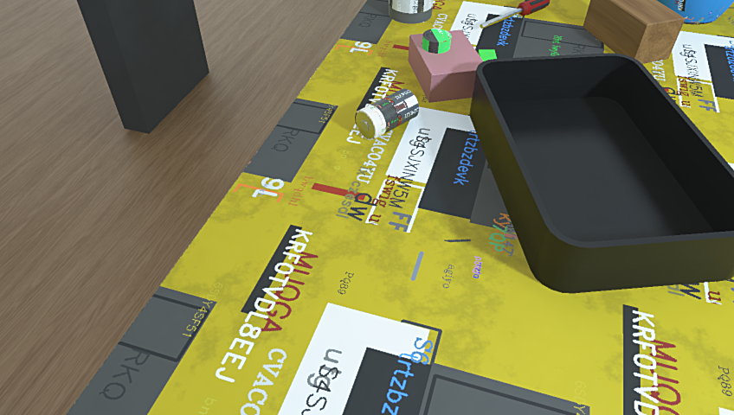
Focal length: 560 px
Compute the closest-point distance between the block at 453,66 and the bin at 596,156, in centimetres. 1.2 cm
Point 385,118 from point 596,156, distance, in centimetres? 21.3 cm
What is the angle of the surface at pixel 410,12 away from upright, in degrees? 1°
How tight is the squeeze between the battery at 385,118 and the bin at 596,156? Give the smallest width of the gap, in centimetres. 5.8 cm
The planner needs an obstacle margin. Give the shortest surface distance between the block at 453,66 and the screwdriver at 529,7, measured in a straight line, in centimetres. 6.8 cm
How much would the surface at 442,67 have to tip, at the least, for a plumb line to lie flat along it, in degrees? 90°
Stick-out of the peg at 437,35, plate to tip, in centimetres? 1.4 cm
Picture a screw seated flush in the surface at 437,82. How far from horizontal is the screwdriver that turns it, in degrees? 0°
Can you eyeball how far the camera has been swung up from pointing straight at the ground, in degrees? 45°
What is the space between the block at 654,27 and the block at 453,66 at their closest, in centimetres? 19.0 cm
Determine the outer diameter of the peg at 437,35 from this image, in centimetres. 3.2 cm
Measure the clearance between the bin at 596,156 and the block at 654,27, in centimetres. 8.4 cm
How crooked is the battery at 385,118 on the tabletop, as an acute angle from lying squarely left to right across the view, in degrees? 41°
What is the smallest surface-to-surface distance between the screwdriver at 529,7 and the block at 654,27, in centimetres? 6.3 cm
